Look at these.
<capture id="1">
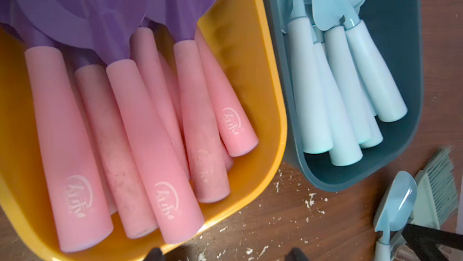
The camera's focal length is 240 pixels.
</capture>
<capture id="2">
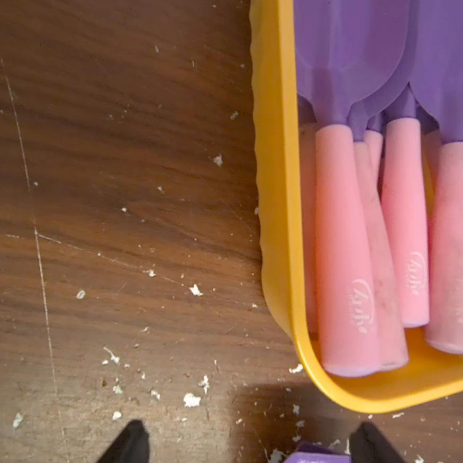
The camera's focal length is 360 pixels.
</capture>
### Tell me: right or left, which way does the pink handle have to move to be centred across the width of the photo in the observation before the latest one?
Right.

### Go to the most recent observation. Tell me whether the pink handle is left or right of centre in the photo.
Right.

